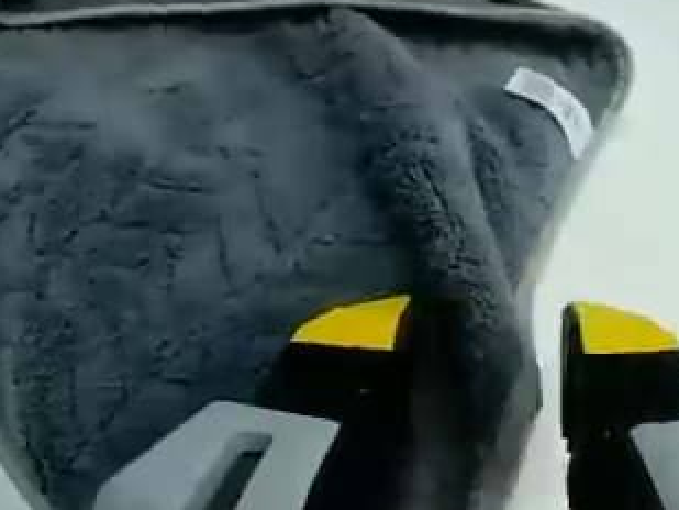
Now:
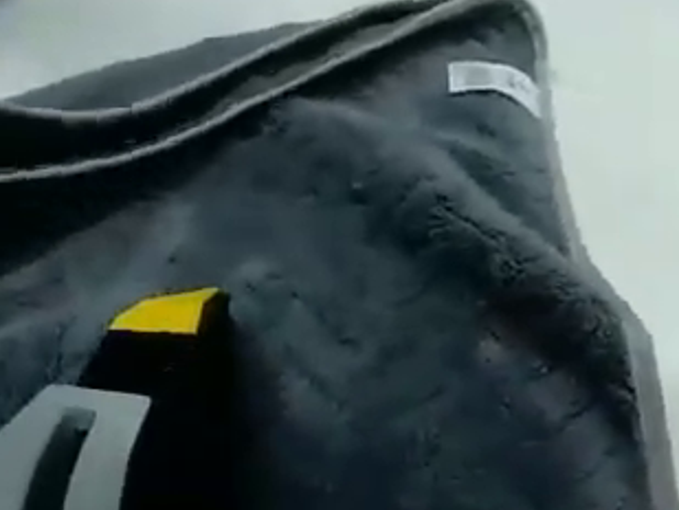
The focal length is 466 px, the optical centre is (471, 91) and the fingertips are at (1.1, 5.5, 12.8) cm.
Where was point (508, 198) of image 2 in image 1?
[495, 206]
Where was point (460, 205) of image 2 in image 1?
[441, 178]
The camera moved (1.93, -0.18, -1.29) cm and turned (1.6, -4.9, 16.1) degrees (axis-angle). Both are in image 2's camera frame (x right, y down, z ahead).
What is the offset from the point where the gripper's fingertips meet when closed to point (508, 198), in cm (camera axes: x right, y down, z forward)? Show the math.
In image 1: (495, 206)
Lens distortion: small
With the camera's turn undone = (495, 206) rotated by (-1.6, 4.9, -16.1) degrees = (569, 204)
Parallax in x = 569 - 508 = 61 px
Pixels from centre = 569 - 471 = 98 px
Depth = (focal length * move right - pixels from centre * move ahead) / parallax = (466 * 1.93 - 98 * (-1.29)) / 61 = (899.38 - (-126.42)) / 61 = 1025.8 / 61 = 16.8 cm
Right of the camera = (x - centre x) * depth / focal length = (508 - 471) * 16.8 / 466 = 1.3 cm
Down from the camera = (y - centre y) * depth / focal length = (198 - 91) * 16.8 / 466 = 3.9 cm
From the fingertips = (right, down, depth) - fingertips = (1.3, 3.9, 16.8) - (1.1, 5.5, 12.8) = (0.2, -1.6, 4.0) cm
If I closed now, would that point be between the fingertips? no
